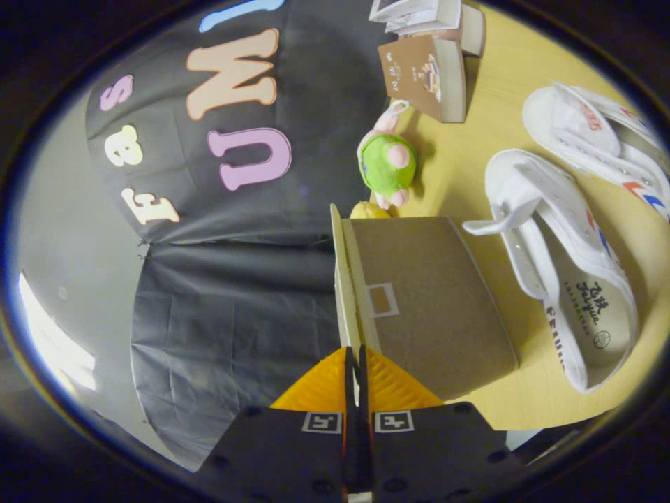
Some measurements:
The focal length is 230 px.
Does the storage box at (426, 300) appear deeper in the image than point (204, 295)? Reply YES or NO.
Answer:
NO
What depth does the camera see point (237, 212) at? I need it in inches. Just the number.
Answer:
38.5
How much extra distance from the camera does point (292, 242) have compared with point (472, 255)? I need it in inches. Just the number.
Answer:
34.3
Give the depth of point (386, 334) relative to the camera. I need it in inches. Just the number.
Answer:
7.1
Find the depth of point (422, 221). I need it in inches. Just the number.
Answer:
11.6
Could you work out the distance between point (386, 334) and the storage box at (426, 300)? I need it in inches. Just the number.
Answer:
2.4
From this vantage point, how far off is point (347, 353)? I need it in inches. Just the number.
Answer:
5.1
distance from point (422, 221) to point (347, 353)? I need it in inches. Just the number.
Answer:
9.1
